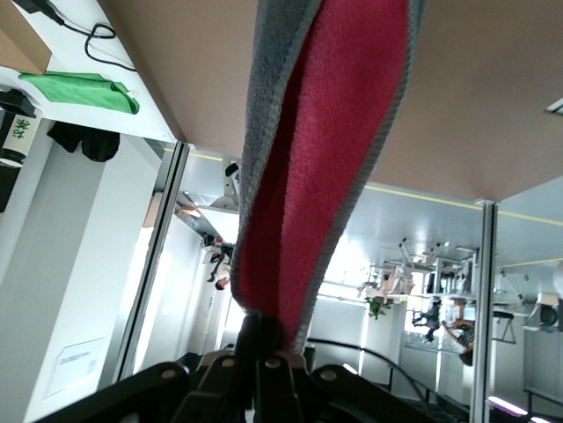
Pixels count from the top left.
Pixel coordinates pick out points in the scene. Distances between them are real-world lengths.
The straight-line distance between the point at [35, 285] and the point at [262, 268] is 2617 mm.
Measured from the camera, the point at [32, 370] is 2092 mm away.
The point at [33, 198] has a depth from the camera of 2276 mm.
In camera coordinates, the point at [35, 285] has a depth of 2182 mm.
